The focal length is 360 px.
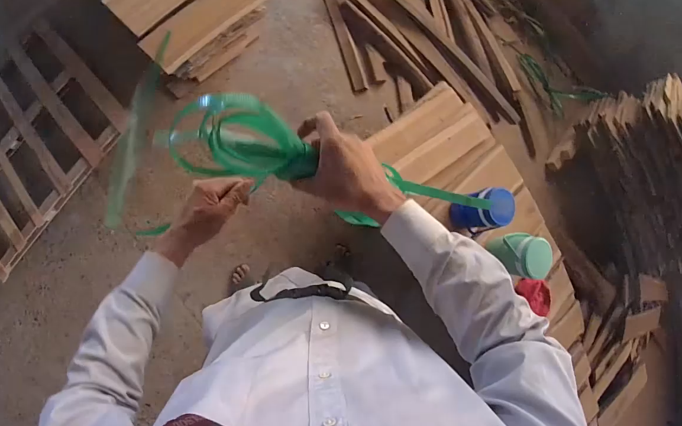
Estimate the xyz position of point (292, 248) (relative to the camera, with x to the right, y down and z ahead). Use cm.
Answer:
(-20.2, 14.9, 150.8)

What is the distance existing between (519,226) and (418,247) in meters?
1.232

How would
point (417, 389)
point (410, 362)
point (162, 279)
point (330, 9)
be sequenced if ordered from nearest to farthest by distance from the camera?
point (417, 389) < point (410, 362) < point (162, 279) < point (330, 9)

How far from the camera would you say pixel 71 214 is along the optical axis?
125.8 cm

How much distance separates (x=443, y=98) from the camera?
1.366 meters

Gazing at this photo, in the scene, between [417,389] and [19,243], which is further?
[19,243]

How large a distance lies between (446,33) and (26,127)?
2176mm

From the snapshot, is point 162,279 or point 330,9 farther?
point 330,9

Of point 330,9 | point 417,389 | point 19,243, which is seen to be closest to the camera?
point 417,389

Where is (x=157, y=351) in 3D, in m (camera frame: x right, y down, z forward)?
(-0.771, 0.594, 1.323)

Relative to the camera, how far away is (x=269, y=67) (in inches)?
61.46

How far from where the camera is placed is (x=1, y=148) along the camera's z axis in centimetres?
118.9

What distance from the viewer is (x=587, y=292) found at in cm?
163.5

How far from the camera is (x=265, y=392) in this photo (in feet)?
0.914

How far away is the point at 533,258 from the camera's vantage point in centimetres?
107.5

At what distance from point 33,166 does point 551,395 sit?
75.36 inches

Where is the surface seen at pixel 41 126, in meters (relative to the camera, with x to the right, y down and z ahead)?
(-1.386, -0.449, 1.247)

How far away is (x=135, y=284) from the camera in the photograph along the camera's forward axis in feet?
1.333

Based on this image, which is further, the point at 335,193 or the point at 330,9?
the point at 330,9

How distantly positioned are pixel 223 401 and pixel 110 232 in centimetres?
139.0

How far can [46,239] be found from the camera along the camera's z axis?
4.013 feet

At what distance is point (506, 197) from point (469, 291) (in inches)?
30.53

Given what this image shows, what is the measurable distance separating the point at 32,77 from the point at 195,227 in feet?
5.594
